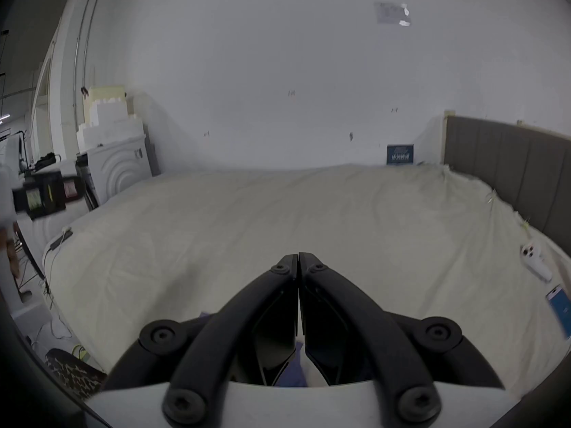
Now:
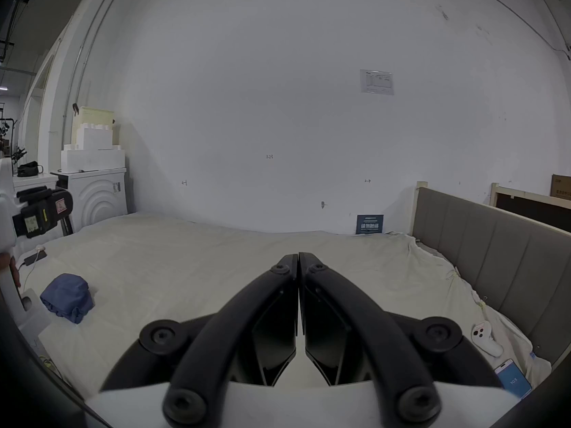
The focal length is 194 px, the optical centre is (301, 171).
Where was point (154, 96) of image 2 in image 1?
[161, 63]
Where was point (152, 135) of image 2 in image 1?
[165, 98]
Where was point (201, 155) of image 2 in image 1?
[215, 107]
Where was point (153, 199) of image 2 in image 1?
[175, 158]
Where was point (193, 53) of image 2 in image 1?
[193, 16]
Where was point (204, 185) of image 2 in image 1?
[221, 134]
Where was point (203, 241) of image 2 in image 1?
[224, 183]
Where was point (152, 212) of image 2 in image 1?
[176, 170]
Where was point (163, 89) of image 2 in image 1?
[169, 54]
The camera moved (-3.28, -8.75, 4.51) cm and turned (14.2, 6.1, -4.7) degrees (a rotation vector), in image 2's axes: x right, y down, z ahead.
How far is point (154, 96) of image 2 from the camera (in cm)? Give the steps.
In image 1: (161, 63)
Lens distortion: too large to triangulate
Depth ≈ 117.8 cm
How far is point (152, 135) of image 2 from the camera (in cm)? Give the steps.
In image 1: (165, 98)
Lens distortion: too large to triangulate
Depth ≈ 119.1 cm
